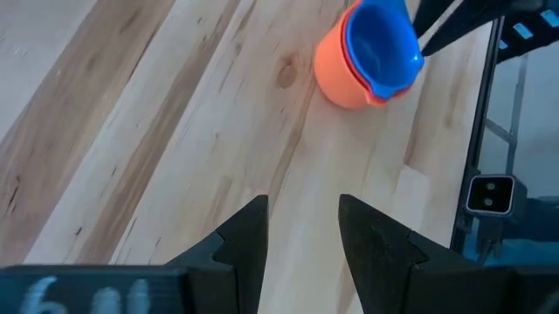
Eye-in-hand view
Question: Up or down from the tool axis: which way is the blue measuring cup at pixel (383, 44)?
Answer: up

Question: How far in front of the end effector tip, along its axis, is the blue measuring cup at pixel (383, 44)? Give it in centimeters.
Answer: around 18.9cm

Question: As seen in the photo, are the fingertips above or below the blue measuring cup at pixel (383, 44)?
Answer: below

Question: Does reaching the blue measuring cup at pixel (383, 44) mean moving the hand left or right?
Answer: right

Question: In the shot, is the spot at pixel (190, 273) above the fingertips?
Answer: no

